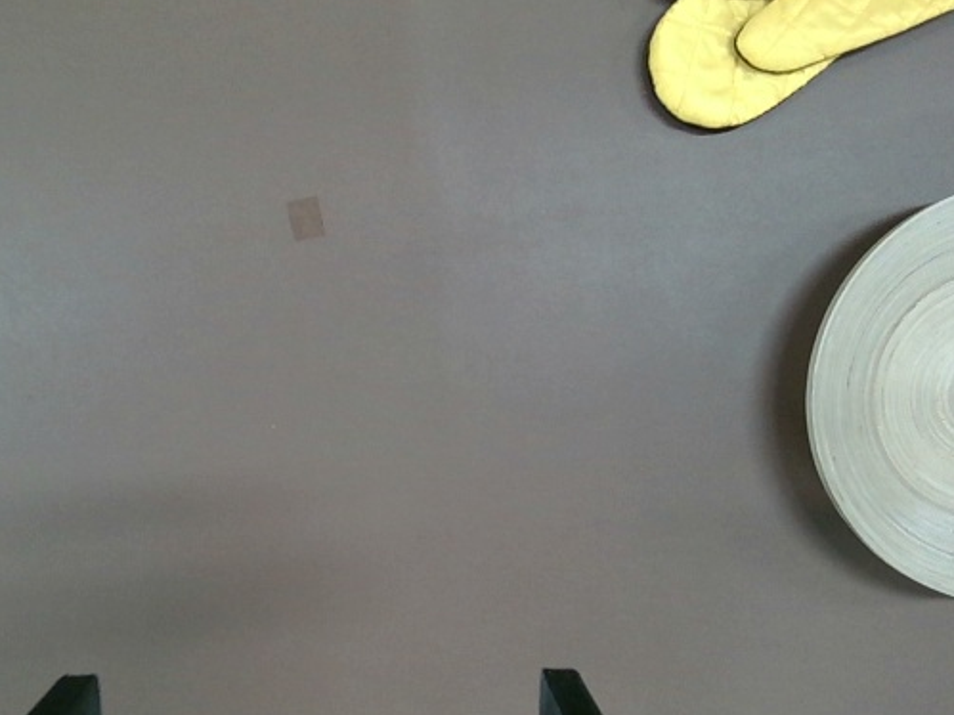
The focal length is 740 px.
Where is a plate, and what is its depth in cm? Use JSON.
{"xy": [893, 358], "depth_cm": 53.1}
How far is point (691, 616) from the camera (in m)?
0.571
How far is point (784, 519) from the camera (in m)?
0.563
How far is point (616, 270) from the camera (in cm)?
55.1
